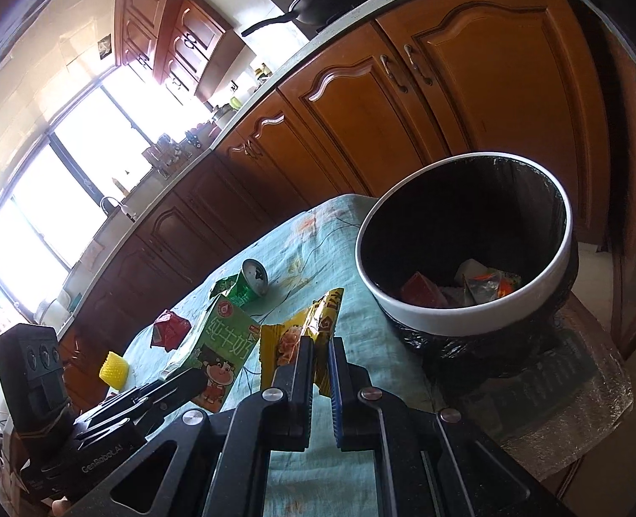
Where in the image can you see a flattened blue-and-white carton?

Not in view.

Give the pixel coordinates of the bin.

(472,311)

